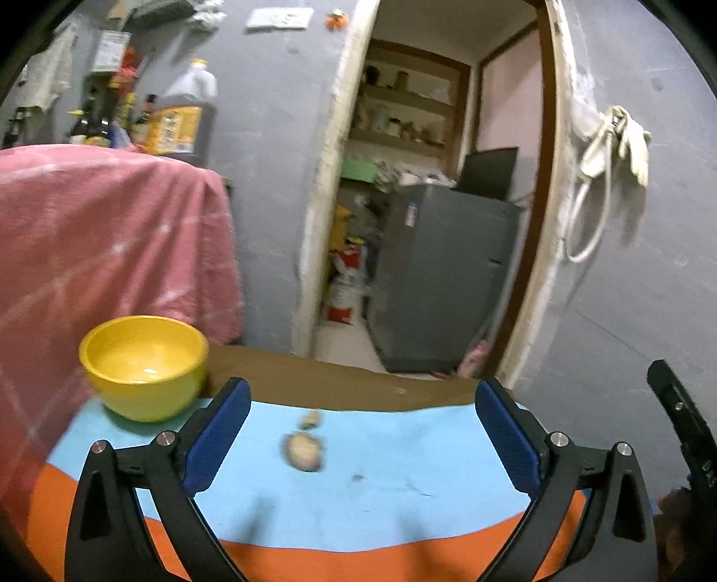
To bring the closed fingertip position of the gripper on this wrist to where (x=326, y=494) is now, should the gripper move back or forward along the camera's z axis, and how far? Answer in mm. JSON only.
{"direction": "forward", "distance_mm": 47}

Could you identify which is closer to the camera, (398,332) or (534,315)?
(534,315)

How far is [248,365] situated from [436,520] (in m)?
0.26

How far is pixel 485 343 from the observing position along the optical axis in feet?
3.80

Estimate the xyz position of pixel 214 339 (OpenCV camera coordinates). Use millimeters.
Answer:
(-319, 83, 540)

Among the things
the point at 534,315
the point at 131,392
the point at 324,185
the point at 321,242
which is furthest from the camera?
the point at 534,315

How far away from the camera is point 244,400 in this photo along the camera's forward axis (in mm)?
101

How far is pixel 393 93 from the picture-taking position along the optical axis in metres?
1.55

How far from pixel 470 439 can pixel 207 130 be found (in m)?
0.63

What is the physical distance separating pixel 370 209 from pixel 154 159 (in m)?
1.40

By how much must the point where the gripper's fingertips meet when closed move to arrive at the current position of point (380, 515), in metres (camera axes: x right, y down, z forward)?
(0.016, 0.132, 0.037)

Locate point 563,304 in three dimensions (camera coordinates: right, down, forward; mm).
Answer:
(693, 9, 752)

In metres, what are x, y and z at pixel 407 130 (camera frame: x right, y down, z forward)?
(0.340, -1.241, 1.685)

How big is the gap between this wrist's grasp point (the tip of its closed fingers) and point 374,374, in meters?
0.21

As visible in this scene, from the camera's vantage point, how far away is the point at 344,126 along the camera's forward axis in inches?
22.70

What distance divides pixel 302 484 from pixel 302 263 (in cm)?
54.8

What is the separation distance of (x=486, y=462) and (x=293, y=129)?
71.3 cm

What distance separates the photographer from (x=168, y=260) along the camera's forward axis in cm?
34.0

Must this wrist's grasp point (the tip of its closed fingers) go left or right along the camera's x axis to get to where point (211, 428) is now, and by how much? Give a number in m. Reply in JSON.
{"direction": "left", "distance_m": 0.047}

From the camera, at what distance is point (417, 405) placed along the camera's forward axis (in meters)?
0.28

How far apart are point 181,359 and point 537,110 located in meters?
1.55

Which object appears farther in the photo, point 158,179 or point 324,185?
point 324,185

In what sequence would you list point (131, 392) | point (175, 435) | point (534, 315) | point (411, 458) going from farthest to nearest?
point (534, 315)
point (411, 458)
point (131, 392)
point (175, 435)

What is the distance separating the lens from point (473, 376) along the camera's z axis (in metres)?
1.13

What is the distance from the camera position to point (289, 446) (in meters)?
0.21

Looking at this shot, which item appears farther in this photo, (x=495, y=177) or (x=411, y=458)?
(x=495, y=177)

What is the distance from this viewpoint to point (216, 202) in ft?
1.45
